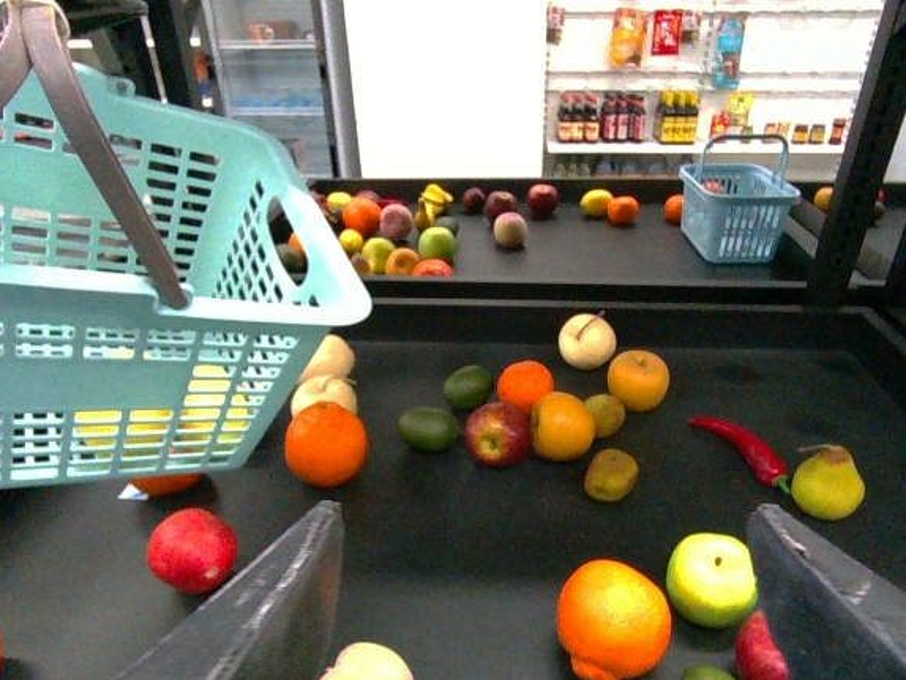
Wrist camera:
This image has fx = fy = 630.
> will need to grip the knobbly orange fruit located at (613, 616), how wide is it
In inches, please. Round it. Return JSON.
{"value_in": 4}
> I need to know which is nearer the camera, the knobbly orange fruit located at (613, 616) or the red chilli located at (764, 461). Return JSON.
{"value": "knobbly orange fruit"}
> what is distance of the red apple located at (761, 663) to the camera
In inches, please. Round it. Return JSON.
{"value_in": 19}
